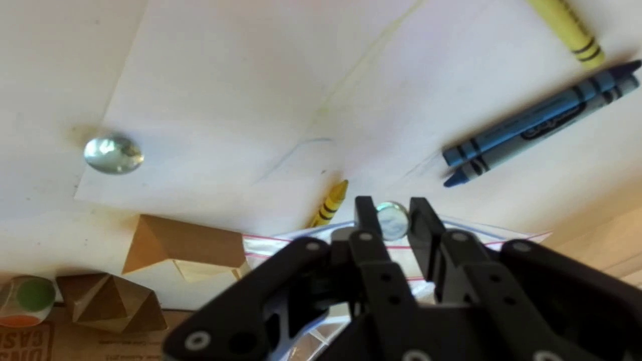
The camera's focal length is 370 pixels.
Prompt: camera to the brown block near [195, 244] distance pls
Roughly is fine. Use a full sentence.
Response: The z-distance from the camera to the brown block near [195, 244] is 18 cm.

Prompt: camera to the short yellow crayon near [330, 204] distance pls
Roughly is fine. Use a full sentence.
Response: The z-distance from the camera to the short yellow crayon near [330, 204] is 18 cm.

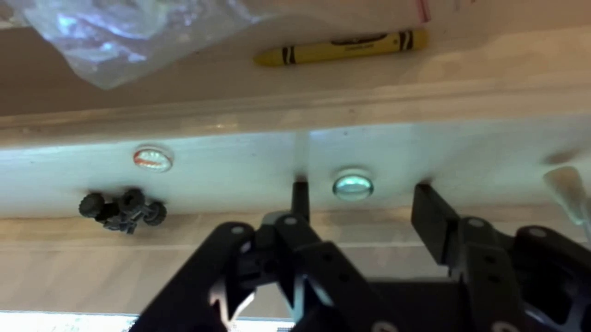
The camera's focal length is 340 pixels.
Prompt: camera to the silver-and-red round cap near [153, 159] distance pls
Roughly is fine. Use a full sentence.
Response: The z-distance from the camera to the silver-and-red round cap near [153, 159] is 15 cm.

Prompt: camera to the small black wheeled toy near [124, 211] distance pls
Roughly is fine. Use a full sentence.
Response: The z-distance from the camera to the small black wheeled toy near [124, 211] is 17 cm.

